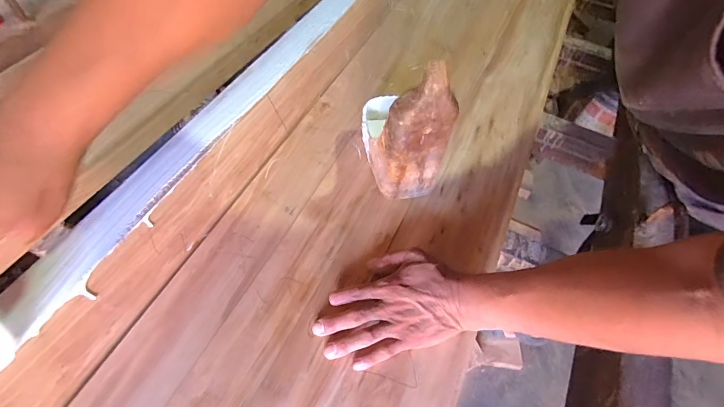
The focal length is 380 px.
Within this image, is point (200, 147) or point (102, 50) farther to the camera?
point (200, 147)

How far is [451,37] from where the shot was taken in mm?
804

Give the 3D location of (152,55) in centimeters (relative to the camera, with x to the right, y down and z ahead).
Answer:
(-14.2, -10.1, 25.6)

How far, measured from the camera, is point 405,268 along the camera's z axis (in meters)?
0.45

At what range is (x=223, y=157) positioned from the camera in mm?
483

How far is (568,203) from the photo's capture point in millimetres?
1505

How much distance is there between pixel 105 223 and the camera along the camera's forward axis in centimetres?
38.2

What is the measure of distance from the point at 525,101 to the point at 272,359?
0.61m

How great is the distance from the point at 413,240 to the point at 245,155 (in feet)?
0.86

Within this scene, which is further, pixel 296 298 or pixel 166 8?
pixel 296 298

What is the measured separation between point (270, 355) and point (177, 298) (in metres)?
0.14

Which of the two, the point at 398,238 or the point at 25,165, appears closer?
the point at 25,165

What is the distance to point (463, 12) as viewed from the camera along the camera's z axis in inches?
33.78

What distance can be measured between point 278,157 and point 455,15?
55.1 centimetres

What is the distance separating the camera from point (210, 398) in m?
0.40

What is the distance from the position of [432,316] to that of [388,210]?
0.573ft

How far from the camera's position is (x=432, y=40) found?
791 millimetres

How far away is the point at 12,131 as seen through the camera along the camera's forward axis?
0.23 metres

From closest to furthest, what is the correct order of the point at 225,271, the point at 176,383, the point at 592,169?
the point at 176,383
the point at 225,271
the point at 592,169

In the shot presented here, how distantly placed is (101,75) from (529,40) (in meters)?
0.82

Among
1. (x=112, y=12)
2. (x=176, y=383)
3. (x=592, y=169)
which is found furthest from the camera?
(x=592, y=169)

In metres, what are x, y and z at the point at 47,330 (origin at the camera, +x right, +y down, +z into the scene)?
(-0.281, 0.113, 0.337)

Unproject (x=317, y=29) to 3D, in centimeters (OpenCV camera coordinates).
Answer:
(-7.2, -27.9, 60.6)
